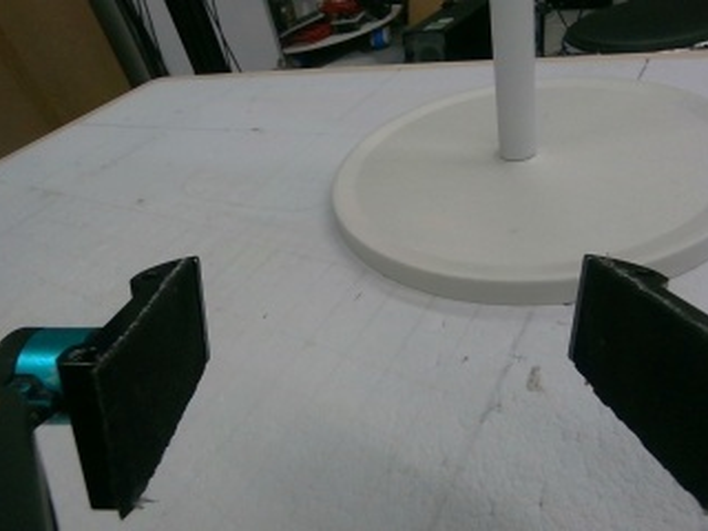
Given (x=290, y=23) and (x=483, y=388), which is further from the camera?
(x=290, y=23)

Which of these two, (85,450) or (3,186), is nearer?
(85,450)

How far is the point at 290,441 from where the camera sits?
170 millimetres

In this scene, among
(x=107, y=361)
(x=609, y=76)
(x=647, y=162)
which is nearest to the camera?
(x=107, y=361)

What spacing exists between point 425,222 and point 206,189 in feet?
0.609

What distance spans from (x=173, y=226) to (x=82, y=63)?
1.870 meters

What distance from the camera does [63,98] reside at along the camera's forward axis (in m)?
1.740

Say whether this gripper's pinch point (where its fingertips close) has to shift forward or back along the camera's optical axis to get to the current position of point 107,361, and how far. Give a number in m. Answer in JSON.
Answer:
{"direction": "back", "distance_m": 0.049}

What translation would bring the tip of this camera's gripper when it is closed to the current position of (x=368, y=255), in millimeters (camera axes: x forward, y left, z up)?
(120, -2, 11)

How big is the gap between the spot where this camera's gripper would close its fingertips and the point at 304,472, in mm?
82

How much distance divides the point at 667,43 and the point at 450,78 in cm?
70.5

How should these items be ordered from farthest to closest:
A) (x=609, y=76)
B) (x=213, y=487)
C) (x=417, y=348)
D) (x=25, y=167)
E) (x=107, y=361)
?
(x=25, y=167) > (x=609, y=76) > (x=417, y=348) > (x=213, y=487) > (x=107, y=361)

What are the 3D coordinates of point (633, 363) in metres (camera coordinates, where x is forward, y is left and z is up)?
(0.084, -0.048, -0.017)

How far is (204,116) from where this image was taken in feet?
1.602

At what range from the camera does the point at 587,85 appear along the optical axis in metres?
0.307

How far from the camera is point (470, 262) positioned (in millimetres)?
205

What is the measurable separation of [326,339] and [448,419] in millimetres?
63

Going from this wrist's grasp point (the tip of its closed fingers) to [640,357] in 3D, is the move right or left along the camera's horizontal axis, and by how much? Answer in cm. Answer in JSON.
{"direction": "right", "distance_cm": 4.3}

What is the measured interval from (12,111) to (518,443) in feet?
6.613

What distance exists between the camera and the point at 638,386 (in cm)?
8.3

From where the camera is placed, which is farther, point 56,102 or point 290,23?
point 290,23

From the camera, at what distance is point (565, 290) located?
188 mm

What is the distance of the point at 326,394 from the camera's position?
182mm

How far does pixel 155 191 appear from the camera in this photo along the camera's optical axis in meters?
0.368

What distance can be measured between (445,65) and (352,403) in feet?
1.152

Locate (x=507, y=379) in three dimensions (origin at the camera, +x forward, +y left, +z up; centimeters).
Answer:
(17.0, -5.4, -4.0)

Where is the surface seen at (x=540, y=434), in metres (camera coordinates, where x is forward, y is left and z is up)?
(0.152, -0.058, -0.053)
